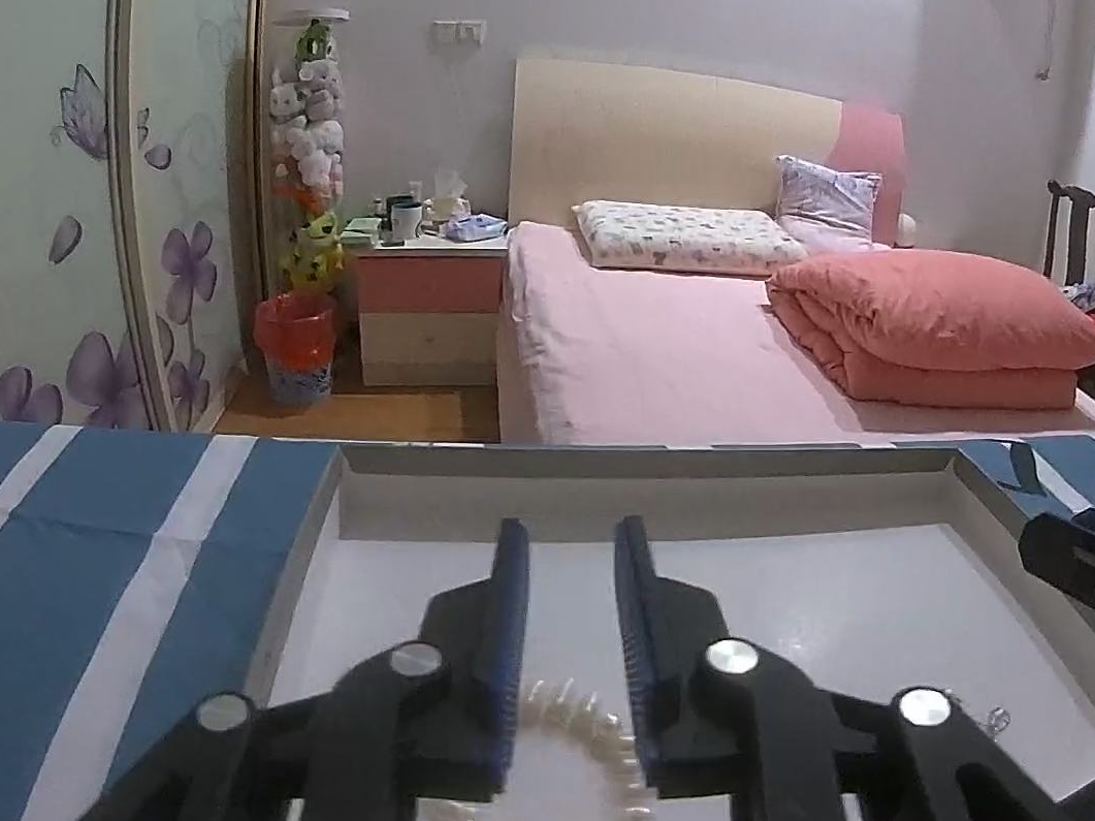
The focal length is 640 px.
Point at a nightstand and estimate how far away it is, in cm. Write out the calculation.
Location: (427, 300)
Edge pixels: (430, 235), (431, 385)
Span in the image = sqrt((431 - 430)^2 + (385 - 235)^2) = 150 px
Real span ≈ 46.2 cm
Depth = focal length * real span / span in the image = 640 * 46.2 / 150 = 197.1 cm
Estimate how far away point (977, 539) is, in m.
0.278
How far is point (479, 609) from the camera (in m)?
0.085
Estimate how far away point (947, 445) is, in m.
0.313
